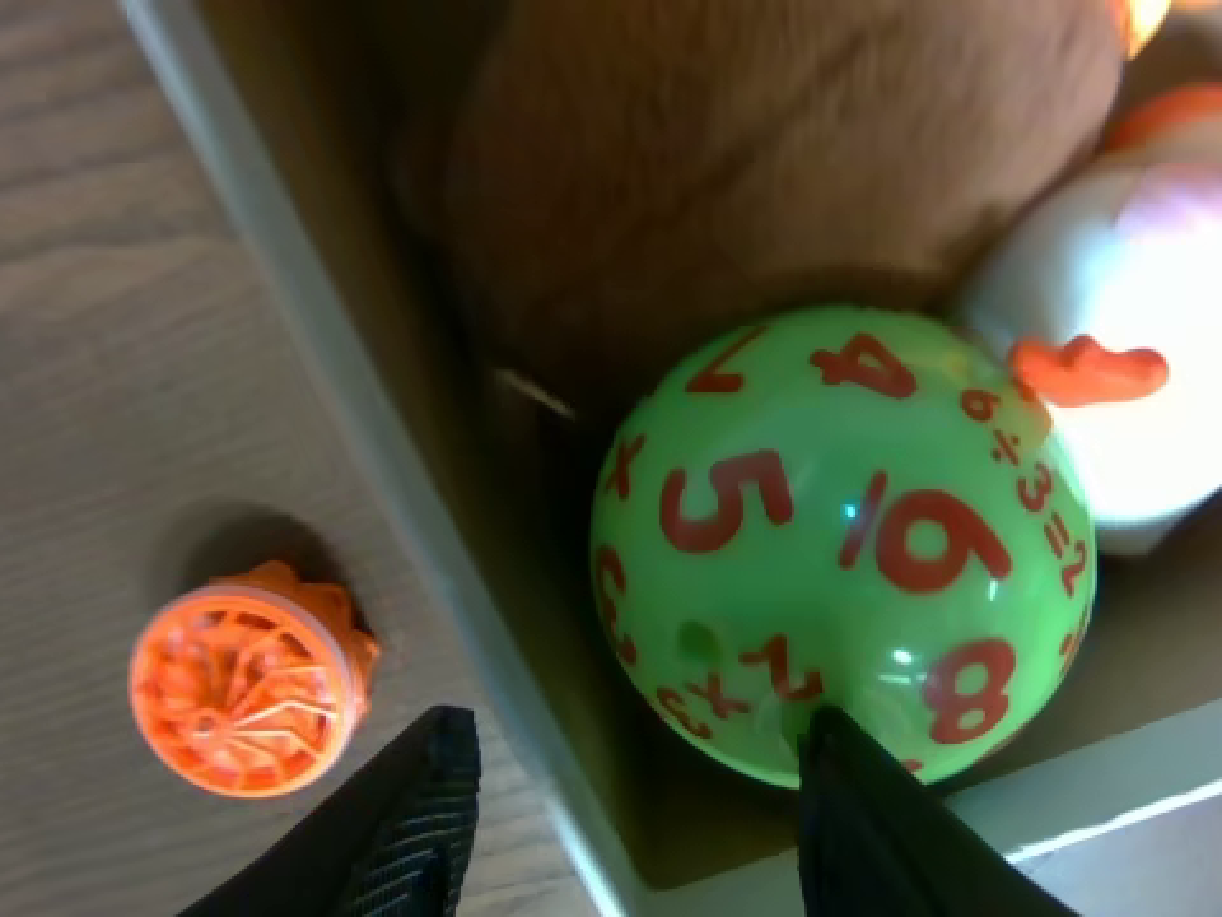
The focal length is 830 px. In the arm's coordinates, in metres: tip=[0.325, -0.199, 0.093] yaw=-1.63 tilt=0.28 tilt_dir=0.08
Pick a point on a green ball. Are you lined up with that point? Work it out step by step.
Green ball: at (846, 551)
Going straight down, the gripper lands at: (634, 526)
Error right in the picture ~ 0.026 m
Error up in the picture ~ 0.024 m (measured parallel to the ground, though from here the point appears below the landing spot)
Picture right, in the arm's axes = (cos(yaw), sin(yaw)) = (cos(-1.63), sin(-1.63)) = (-0.059, -0.998)
Picture up, in the arm's axes = (-sin(yaw), cos(yaw)) = (0.998, -0.059)
Move = error right * picture right + error up * picture up = 0.026 * (-0.059, -0.998) + 0.024 * (0.998, -0.059) = (0.022, -0.027) m
Target = tip + move = (0.325, -0.199) + (0.022, -0.027) = (0.347, -0.226) m
Distance to move = sqrt(0.022**2 + (-0.027)**2) = 0.035 m
Lined up (within 0.02 m)? 0.035 >= 0.02, so no
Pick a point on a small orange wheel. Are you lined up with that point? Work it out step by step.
Small orange wheel: at (240, 686)
Going straight down, the gripper lands at: (634, 526)
Error right in the picture ~ -0.087 m
Error up in the picture ~ -0.033 m
Picture right, in the arm's axes = (cos(yaw), sin(yaw)) = (cos(-1.63), sin(-1.63)) = (-0.059, -0.998)
Picture up, in the arm's axes = (-sin(yaw), cos(yaw)) = (0.998, -0.059)
Move = error right * picture right + error up * picture up = -0.087 * (-0.059, -0.998) + (-0.033) * (0.998, -0.059) = (-0.028, 0.089) m
Target = tip + move = (0.325, -0.199) + (-0.028, 0.089) = (0.297, -0.110) m
Distance to move = sqrt((-0.028)**2 + 0.089**2) = 0.093 m
Lined up (within 0.02 m)? 0.093 >= 0.02, so no
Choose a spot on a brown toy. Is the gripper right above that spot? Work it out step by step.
Brown toy: at (770, 177)
Going straight down, the gripper lands at: (634, 526)
Error right in the picture ~ 0.019 m
Error up in the picture ~ 0.068 m
Picture right, in the arm's axes = (cos(yaw), sin(yaw)) = (cos(-1.63), sin(-1.63)) = (-0.059, -0.998)
Picture up, in the arm's axes = (-sin(yaw), cos(yaw)) = (0.998, -0.059)
Move = error right * picture right + error up * picture up = 0.019 * (-0.059, -0.998) + 0.068 * (0.998, -0.059) = (0.067, -0.023) m
Target = tip + move = (0.325, -0.199) + (0.067, -0.023) = (0.392, -0.222) m
Distance to move = sqrt(0.067**2 + (-0.023)**2) = 0.071 m
Lined up (within 0.02 m)? 0.071 >= 0.02, so no
